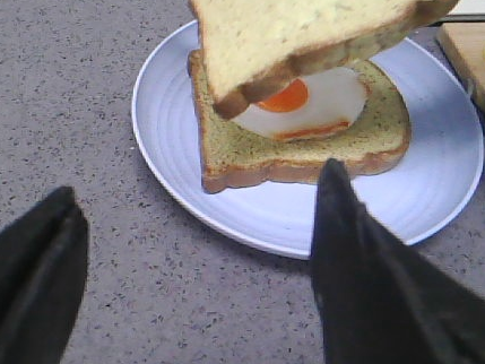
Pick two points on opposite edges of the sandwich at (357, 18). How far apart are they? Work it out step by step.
Physical size ≈ 12.2 cm
Endpoints: (200, 37), (453, 7)
Size in pixels = √((453 - 200)² + (37 - 7)²) = 255 px
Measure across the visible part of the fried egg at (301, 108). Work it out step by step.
Physical size ≈ 9.1 cm
Endpoints: (241, 125), (368, 91)
Size in pixels = √((368 - 241)² + (125 - 91)²) = 131 px
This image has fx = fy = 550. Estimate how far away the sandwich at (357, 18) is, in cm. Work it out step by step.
Depth = focal length × physical size / size in pixels = 550 × 12.2 / 255 = 26.3 cm
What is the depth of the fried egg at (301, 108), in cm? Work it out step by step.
Depth = focal length × physical size / size in pixels = 550 × 9.1 / 131 = 38.2 cm
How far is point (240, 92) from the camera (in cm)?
27.2
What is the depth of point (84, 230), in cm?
11.0
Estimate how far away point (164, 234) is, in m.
0.325
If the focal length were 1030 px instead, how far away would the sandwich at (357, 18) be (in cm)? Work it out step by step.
Depth = focal length × physical size / size in pixels = 1030 × 12.2 / 255 = 49.3 cm
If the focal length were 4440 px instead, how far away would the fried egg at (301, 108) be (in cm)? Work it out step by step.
Depth = focal length × physical size / size in pixels = 4440 × 9.1 / 131 = 308.4 cm
